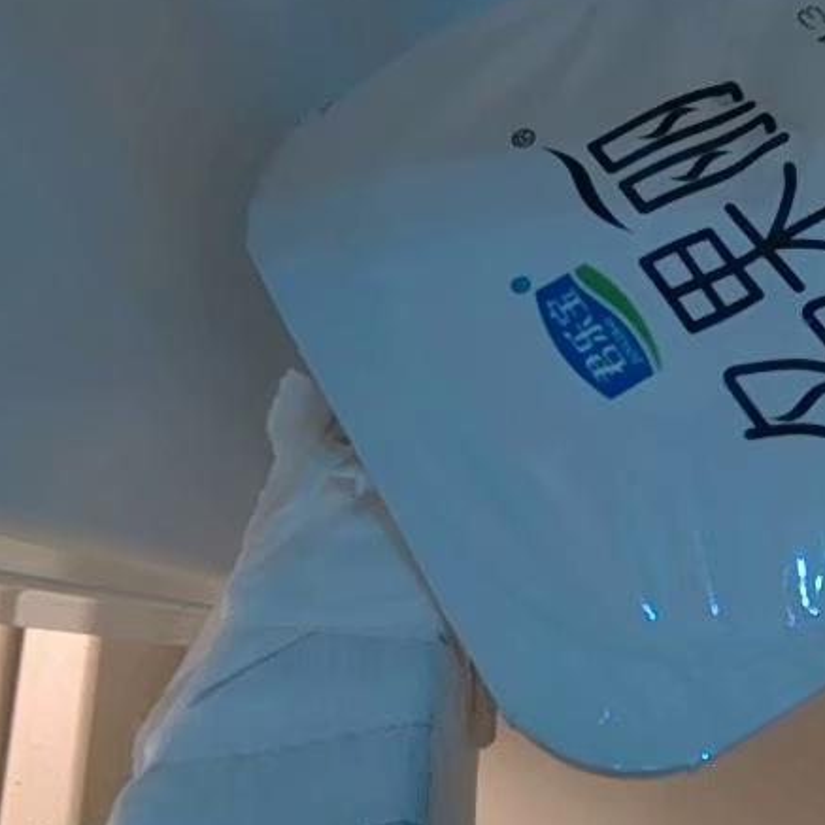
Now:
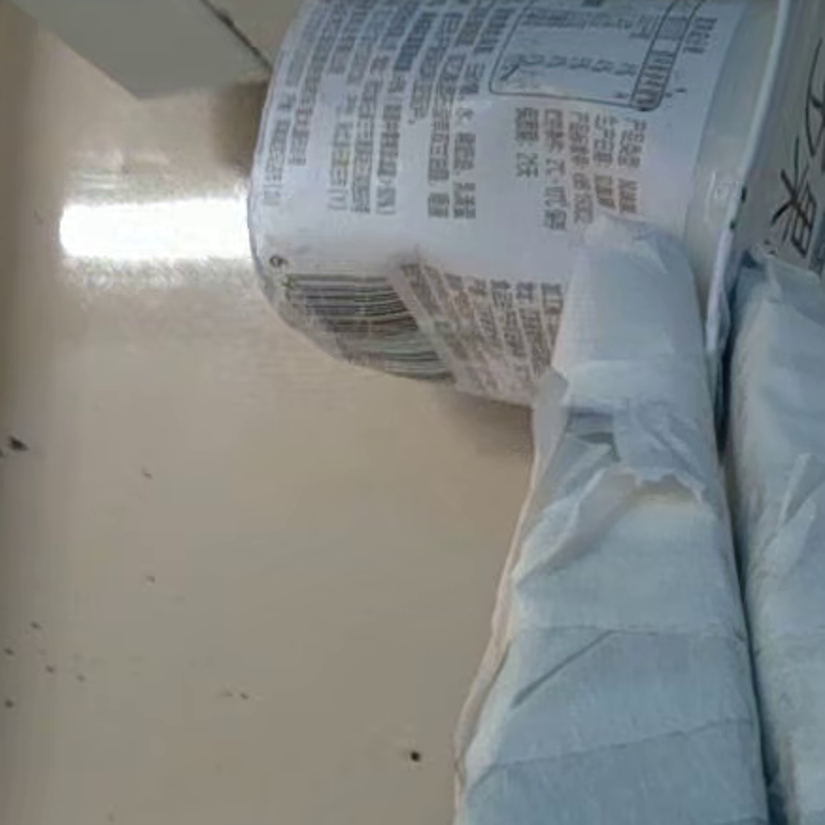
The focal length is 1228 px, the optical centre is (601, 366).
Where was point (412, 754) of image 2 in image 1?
out of view
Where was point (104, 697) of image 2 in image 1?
out of view
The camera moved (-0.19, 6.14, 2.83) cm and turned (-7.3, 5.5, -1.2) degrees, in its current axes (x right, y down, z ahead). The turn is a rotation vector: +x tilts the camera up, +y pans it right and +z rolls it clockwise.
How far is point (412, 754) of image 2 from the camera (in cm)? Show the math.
Same point in image 1: out of view, so can't triangulate
Estimated depth ≈ 17.6 cm
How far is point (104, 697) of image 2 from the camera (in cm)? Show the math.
Same point in image 1: out of view, so can't triangulate
Estimated depth ≈ 18.2 cm
